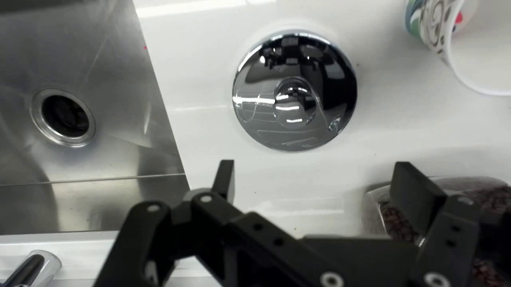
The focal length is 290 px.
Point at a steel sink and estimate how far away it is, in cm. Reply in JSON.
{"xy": [100, 167], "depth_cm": 60.5}
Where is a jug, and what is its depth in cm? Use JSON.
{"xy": [489, 197], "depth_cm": 27.1}
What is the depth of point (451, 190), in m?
0.284
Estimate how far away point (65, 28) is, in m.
0.463
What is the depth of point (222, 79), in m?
0.311
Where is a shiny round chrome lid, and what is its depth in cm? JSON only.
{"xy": [295, 135], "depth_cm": 31.5}
